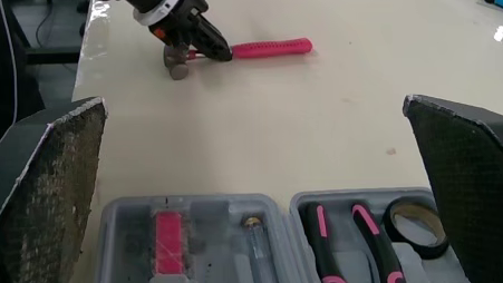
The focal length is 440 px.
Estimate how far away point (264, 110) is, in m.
0.42
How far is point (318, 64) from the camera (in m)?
0.50
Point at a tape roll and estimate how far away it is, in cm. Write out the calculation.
Pixel: (410, 218)
Opposite edges: (402, 197), (426, 258)
Size in the image = sqrt((426 - 402)**2 + (258 - 197)**2) = 66 px
Physical size ~ 4.4 cm
Distance = focal length * physical size / size in the image = 440 * 4.4 / 66 = 29.3 cm
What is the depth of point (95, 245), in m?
0.29
